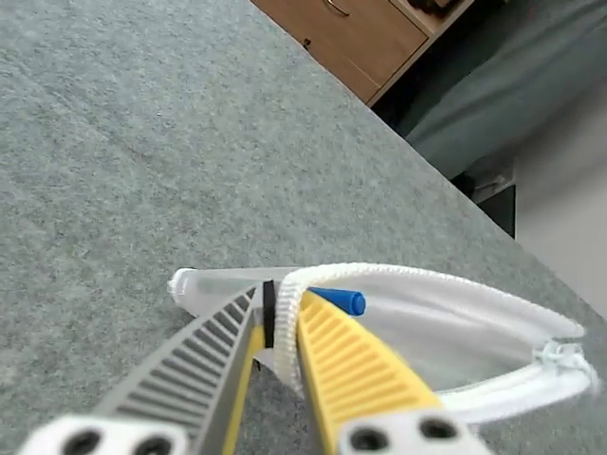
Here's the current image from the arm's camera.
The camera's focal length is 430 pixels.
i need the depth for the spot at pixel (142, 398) Approximately 8.4 centimeters
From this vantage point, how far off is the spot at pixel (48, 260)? Approximately 27.9 centimeters
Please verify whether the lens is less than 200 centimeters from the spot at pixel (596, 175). Yep
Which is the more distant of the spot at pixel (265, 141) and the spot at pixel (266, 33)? The spot at pixel (266, 33)
